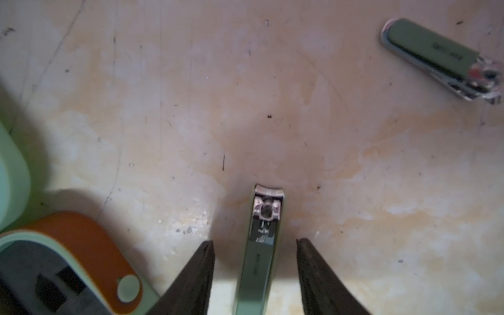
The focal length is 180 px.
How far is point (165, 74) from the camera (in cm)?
9.1
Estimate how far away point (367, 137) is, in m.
0.095
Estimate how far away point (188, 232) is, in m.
0.103
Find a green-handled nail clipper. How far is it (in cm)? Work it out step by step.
Location: (262, 262)
Edge pixels: (245, 249), (275, 254)
Size in pixels = √((275 - 245)² + (254 - 249)²) = 30 px
Physical size ≈ 1.7 cm
Depth = focal length · physical size / size in pixels = 180 · 1.7 / 30 = 10.2 cm
